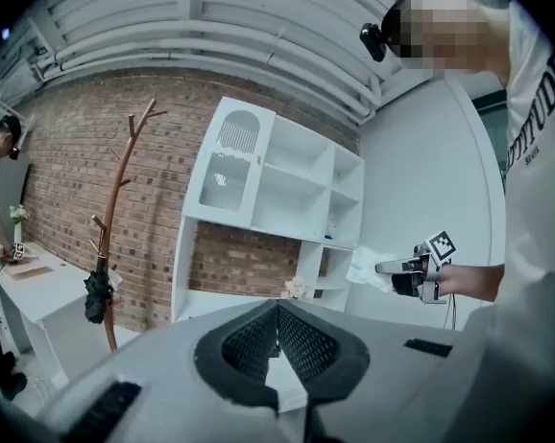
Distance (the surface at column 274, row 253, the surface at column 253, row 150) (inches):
27
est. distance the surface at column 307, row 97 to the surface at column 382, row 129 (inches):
32
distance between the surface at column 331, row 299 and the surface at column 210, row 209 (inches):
38
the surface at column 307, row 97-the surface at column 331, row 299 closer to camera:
surface at column 331, row 299
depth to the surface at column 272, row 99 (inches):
42
